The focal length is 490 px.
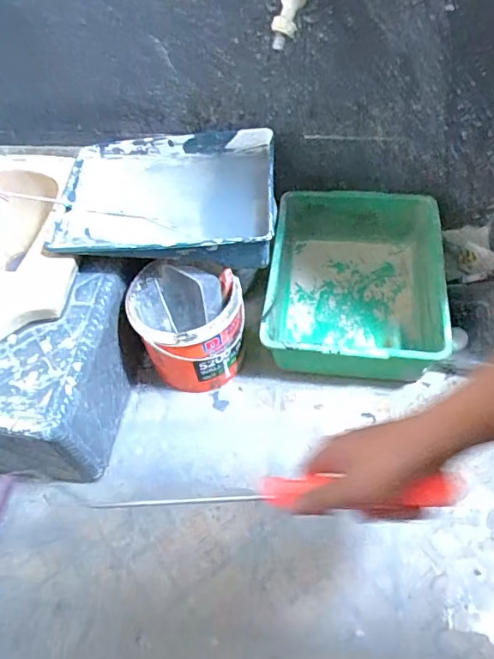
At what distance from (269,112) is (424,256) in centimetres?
40.9

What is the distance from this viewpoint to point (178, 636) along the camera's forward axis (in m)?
0.685

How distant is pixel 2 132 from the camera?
105.3cm

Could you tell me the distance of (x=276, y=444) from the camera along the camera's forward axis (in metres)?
0.842

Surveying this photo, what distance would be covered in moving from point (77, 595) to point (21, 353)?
36.3cm

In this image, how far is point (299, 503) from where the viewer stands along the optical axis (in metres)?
0.422

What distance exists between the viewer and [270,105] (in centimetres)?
90.1

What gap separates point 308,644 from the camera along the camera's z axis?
65.8 cm

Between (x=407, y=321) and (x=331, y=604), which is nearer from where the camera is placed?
(x=331, y=604)

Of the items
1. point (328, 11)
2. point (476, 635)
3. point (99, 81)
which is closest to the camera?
point (476, 635)

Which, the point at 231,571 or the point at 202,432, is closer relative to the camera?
the point at 231,571

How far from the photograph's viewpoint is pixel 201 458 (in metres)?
0.831

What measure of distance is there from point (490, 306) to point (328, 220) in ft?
1.193

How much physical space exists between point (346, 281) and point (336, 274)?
1.06 inches

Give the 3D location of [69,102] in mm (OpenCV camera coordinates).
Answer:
(-348, -445, 967)

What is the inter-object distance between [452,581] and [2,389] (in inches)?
27.21

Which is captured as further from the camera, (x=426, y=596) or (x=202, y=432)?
(x=202, y=432)

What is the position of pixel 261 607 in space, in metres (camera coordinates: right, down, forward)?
(0.020, 0.390, 0.693)

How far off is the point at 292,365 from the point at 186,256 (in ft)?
0.912

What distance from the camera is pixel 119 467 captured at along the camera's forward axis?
0.842 meters

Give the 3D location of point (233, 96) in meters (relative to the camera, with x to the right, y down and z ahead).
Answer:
(-0.024, -0.423, 0.894)

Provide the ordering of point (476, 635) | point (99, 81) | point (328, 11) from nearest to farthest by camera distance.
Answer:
point (476, 635), point (328, 11), point (99, 81)

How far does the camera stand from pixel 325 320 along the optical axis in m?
0.969
